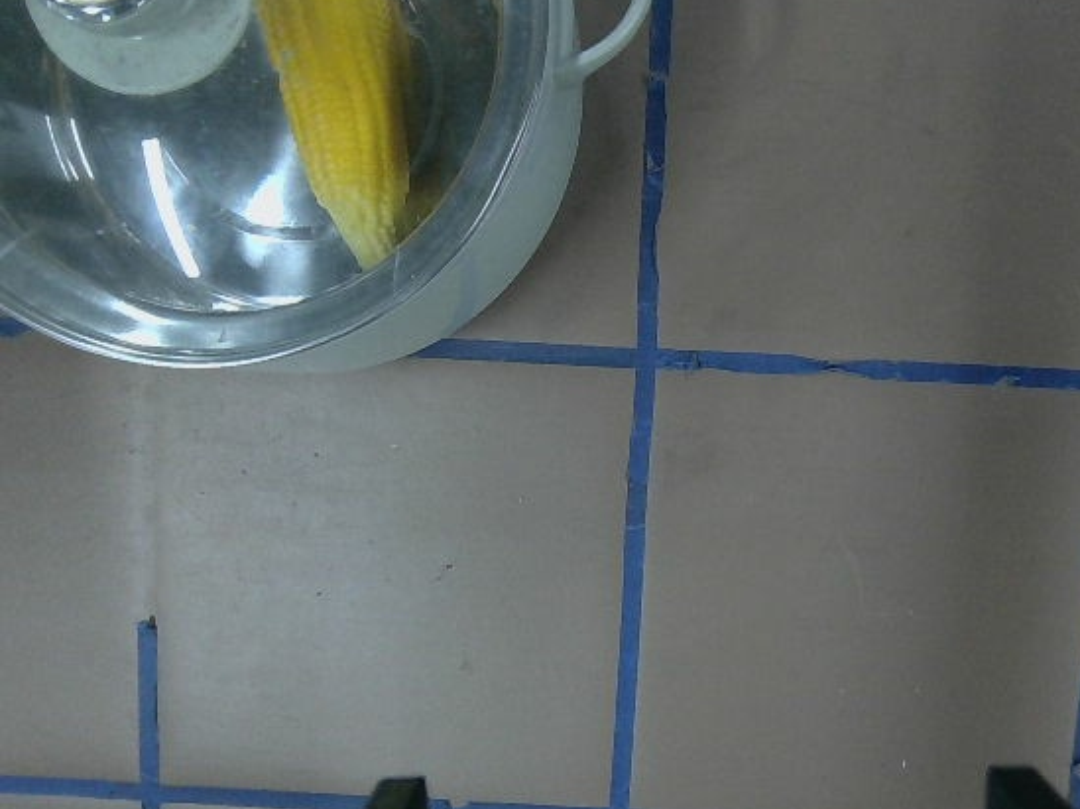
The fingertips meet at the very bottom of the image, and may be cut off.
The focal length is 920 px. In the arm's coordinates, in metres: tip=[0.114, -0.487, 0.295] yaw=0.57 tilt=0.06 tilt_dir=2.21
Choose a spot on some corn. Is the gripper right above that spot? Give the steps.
Corn: at (339, 48)
Going straight down, the gripper lands at: (662, 542)
Gap right in the image ≈ -0.120 m
Gap up in the image ≈ 0.205 m
Image right, in the arm's axes = (cos(yaw), sin(yaw)) = (cos(0.57), sin(0.57)) = (0.842, 0.540)
Image up, in the arm's axes = (-sin(yaw), cos(yaw)) = (-0.540, 0.842)
Move = gap right · image right + gap up · image up = -0.120 · (0.842, 0.540) + 0.205 · (-0.540, 0.842) = (-0.212, 0.108) m
Target = tip + move = (0.114, -0.487) + (-0.212, 0.108) = (-0.098, -0.379) m
Distance to move = √((-0.212)² + 0.108²) = 0.238 m
Lined up (within 0.02 m)? 0.238 ≥ 0.02, so no
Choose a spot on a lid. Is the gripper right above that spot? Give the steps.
Lid: at (168, 235)
Going straight down, the gripper lands at: (662, 542)
Gap right in the image ≈ -0.211 m
Gap up in the image ≈ 0.146 m
Image right, in the arm's axes = (cos(yaw), sin(yaw)) = (cos(0.57), sin(0.57)) = (0.842, 0.540)
Image up, in the arm's axes = (-sin(yaw), cos(yaw)) = (-0.540, 0.842)
Move = gap right · image right + gap up · image up = -0.211 · (0.842, 0.540) + 0.146 · (-0.540, 0.842) = (-0.257, 0.009) m
Target = tip + move = (0.114, -0.487) + (-0.257, 0.009) = (-0.143, -0.478) m
Distance to move = √((-0.257)² + 0.009²) = 0.257 m
Lined up (within 0.02 m)? 0.257 ≥ 0.02, so no
